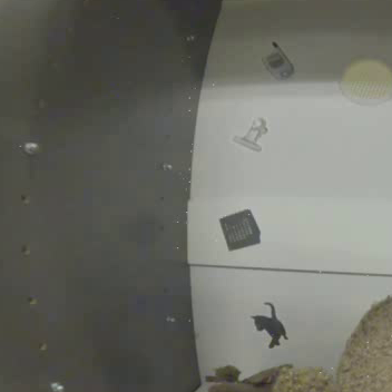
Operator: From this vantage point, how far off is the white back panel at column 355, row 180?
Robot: About 12.6 inches.
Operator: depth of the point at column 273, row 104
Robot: About 14.4 inches.
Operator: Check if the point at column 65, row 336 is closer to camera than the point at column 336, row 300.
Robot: Yes.
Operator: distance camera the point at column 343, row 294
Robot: About 12.2 inches.
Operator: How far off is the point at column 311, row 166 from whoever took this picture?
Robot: About 13.4 inches.
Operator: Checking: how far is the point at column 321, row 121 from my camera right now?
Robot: About 13.5 inches.
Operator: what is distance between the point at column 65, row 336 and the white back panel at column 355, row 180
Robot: About 11.3 inches.
